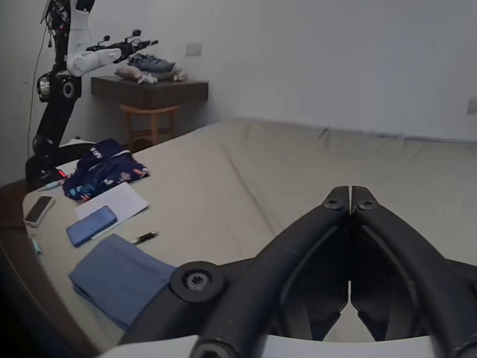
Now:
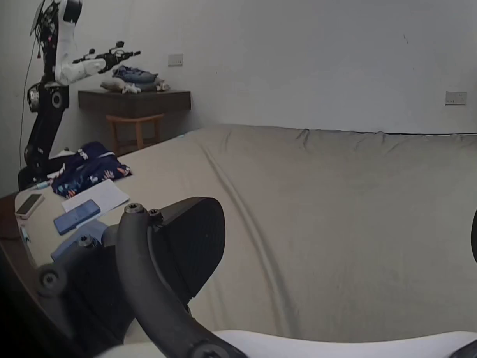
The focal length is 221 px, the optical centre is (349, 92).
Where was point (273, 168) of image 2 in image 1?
[297, 173]
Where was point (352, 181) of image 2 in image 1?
[378, 192]
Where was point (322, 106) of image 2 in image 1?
[344, 106]
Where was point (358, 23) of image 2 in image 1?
[386, 23]
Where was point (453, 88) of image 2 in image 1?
[476, 96]
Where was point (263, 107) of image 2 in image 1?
[282, 103]
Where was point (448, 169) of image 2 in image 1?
[470, 183]
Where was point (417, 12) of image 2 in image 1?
[446, 16]
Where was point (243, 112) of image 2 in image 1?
[262, 107]
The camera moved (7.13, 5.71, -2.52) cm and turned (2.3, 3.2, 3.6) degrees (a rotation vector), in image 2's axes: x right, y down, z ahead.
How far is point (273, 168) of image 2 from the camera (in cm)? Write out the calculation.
In image 1: (297, 173)
Lens distortion: too large to triangulate
Estimated depth ≈ 77.7 cm
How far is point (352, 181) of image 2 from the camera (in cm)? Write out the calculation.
In image 1: (378, 192)
Lens distortion: too large to triangulate
Estimated depth ≈ 71.6 cm
